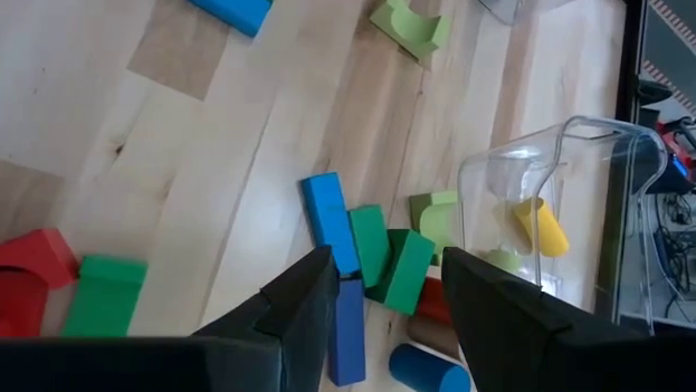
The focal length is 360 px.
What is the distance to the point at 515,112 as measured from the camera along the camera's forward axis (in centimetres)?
39.5

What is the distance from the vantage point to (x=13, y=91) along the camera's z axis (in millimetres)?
199

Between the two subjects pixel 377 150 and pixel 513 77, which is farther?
pixel 513 77

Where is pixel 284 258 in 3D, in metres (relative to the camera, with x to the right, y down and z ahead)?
(-0.046, 0.045, 0.261)

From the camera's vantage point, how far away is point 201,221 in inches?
9.34

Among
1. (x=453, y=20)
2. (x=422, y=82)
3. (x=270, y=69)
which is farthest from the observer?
(x=453, y=20)

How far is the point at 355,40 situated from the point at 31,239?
255 millimetres

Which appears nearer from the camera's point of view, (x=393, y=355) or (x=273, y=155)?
(x=273, y=155)

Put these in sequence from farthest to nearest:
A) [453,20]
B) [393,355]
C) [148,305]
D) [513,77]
[513,77], [453,20], [393,355], [148,305]

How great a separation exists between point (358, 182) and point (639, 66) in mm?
491

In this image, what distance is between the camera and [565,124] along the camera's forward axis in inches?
10.19

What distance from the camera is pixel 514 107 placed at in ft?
1.29

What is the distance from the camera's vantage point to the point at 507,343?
0.07 m

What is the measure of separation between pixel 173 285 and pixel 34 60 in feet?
0.49

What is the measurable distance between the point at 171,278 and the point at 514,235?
12.80 inches

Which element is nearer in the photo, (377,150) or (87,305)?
(87,305)

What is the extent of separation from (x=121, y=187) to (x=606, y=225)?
0.54 m

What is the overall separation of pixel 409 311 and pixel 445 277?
7.13 inches

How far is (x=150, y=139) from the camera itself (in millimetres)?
227

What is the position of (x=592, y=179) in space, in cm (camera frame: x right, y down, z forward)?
(32.1, -2.2, 45.9)

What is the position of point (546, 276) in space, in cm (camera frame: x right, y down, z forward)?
(22.5, 9.1, 39.8)

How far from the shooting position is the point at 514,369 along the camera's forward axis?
2.65 inches

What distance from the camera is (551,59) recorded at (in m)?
0.44
